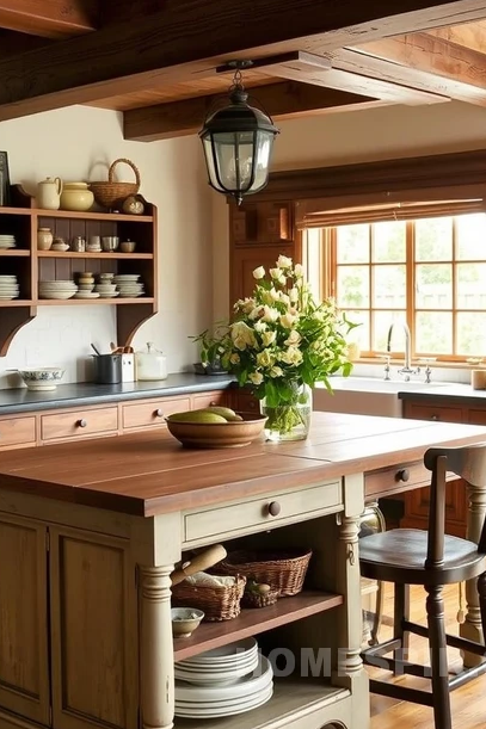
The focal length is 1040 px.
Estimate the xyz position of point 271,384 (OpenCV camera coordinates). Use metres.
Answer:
(0.10, 0.07, 3.65)

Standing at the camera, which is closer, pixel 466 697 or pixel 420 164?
pixel 466 697

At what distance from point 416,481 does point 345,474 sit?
0.52m

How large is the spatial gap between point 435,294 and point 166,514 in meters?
4.37

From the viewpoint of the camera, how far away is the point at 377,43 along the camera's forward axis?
4302mm

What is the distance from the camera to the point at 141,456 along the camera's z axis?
3.49 m

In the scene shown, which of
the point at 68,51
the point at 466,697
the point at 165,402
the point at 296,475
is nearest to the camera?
the point at 296,475

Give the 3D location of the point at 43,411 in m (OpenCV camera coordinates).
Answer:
(-1.06, 0.25, 5.56)

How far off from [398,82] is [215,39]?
127 cm

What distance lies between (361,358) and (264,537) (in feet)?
11.7

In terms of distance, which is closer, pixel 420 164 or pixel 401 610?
pixel 401 610

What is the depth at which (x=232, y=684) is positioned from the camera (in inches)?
128

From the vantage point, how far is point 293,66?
166 inches

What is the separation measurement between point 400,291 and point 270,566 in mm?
3950

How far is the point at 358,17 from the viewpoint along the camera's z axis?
359 cm

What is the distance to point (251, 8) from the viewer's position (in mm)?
3885

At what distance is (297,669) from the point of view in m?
3.60

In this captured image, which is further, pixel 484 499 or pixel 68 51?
pixel 68 51

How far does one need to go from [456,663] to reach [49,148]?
394 cm

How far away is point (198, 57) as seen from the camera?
4050 mm

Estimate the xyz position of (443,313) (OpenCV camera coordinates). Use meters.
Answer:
(1.30, -0.34, 6.79)

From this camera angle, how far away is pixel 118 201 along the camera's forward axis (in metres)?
6.66

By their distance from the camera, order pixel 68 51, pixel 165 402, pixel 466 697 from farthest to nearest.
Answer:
pixel 165 402 → pixel 68 51 → pixel 466 697
